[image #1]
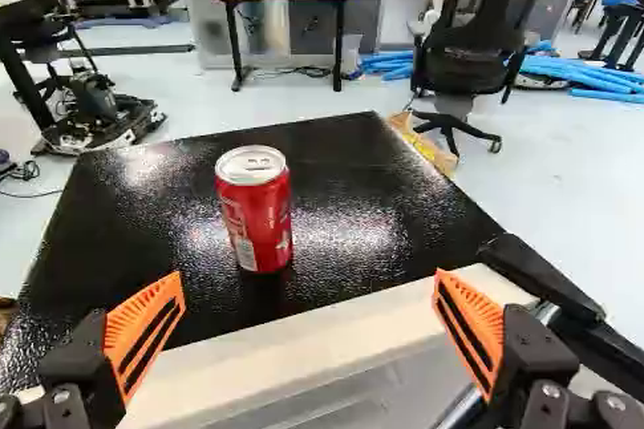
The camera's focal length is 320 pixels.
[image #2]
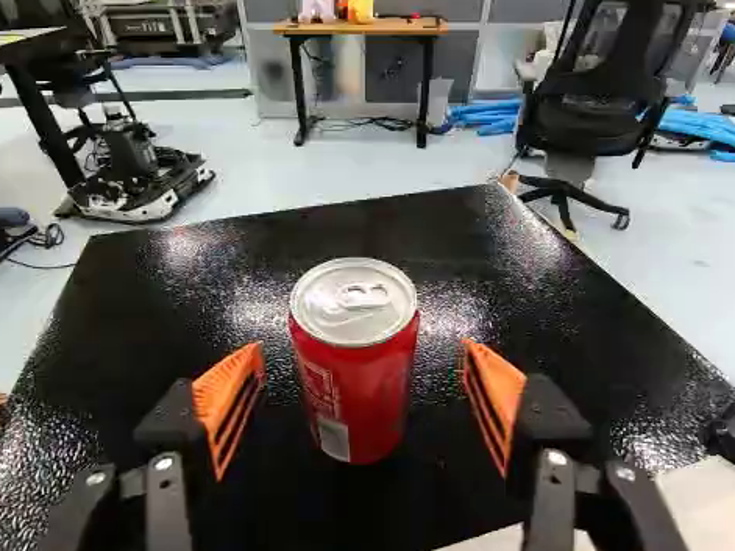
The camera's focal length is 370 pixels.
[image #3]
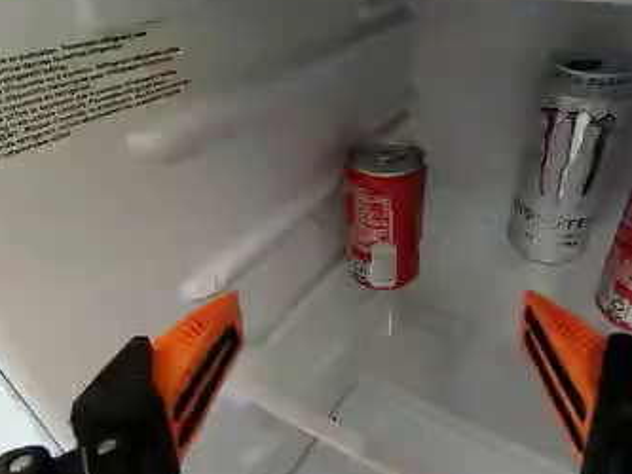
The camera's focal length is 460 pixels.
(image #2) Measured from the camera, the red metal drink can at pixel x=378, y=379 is 0.157 m away.
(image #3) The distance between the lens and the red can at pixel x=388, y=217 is 0.305 m.
